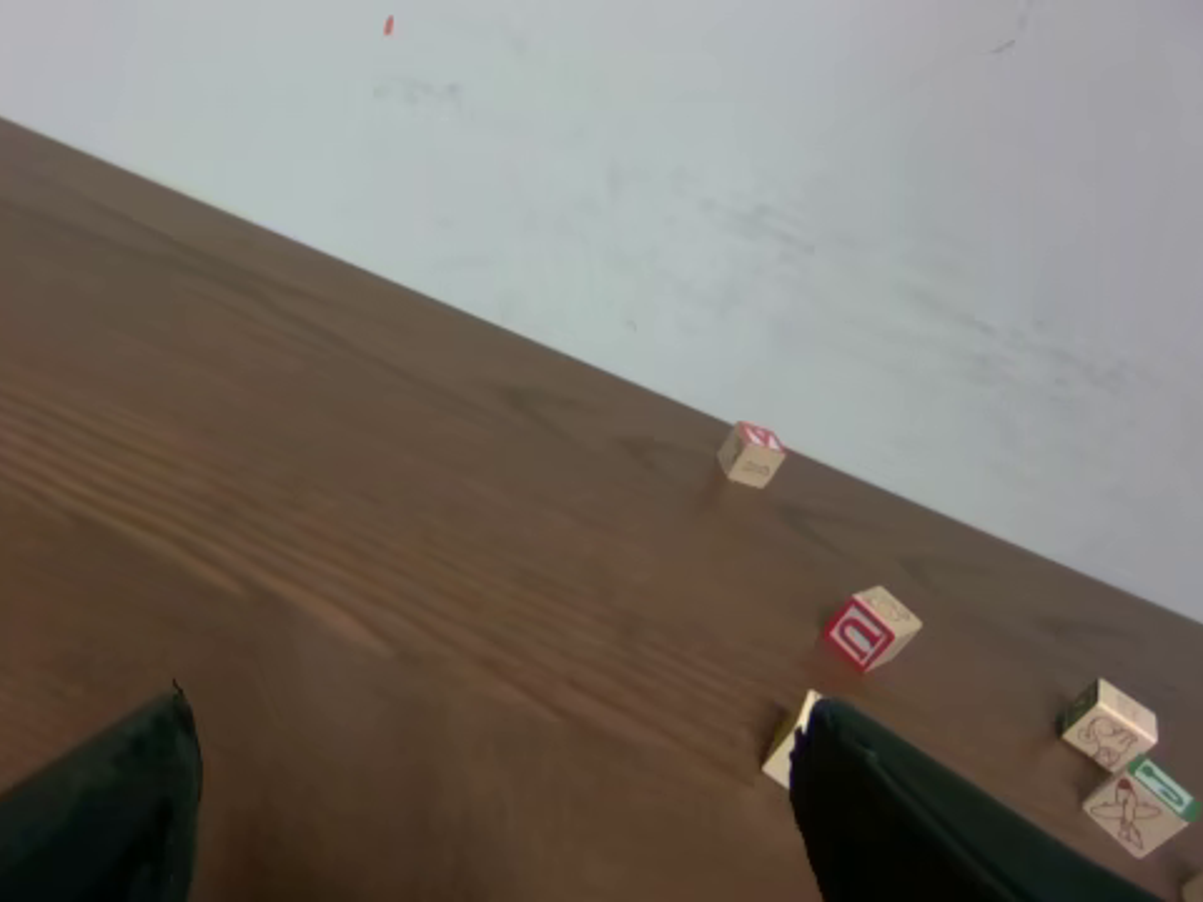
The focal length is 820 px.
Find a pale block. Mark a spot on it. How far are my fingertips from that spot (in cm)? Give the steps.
Where the fingertips would meet: at (491, 741), depth ≈ 9.5 cm
Pale block: at (1104, 725), depth ≈ 41.5 cm
Ahead = object depth - fingertip depth = 41.5 - 9.5 = 32.0 cm
Right of the fingertips ≈ 31.2 cm
Down from the fingertips ≈ 10.7 cm
Distance = sqrt(ahead^2 + right^2 + down^2) = sqrt(32.0^2 + 31.2^2 + 10.7^2) = 46.0 cm
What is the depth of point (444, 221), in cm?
58.6
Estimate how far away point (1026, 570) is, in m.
0.593
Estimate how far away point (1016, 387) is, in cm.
56.8
